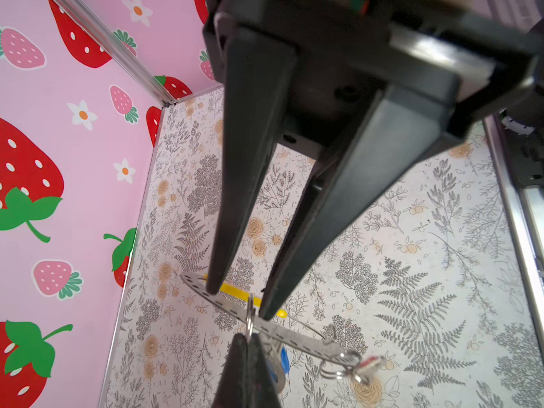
Looking at this photo, what's the depth of pixel (75,133), in mm? Roughly is fine. Number only.
485
Looking at this photo, what's the depth of pixel (17,32), in mm? Roughly is fine. Number only.
406
Looking at this photo, what's the depth of pixel (71,132), in mm? Roughly is fine. Number only.
477
Looking at this photo, what's the depth of pixel (24,223), in mm? Roughly is fine. Number only.
384
Looking at this photo, what's the depth of pixel (90,393), in mm? Roughly is fine. Number only.
456
Looking at this photo, what's the depth of pixel (504,290), in mm? Roughly is fine. Number only.
316
